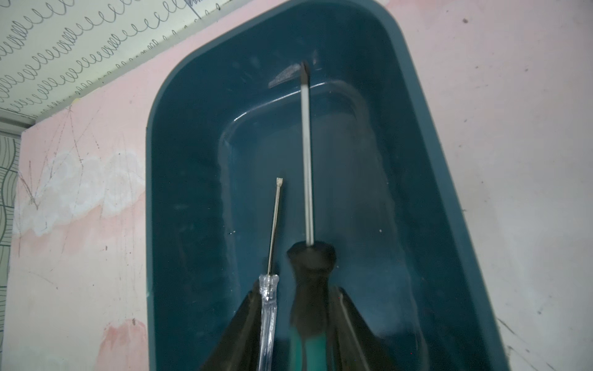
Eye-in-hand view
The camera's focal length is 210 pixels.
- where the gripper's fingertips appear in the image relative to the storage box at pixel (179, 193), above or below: below
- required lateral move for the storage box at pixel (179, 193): left
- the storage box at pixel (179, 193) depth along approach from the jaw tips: 6.9 cm
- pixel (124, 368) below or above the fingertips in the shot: below
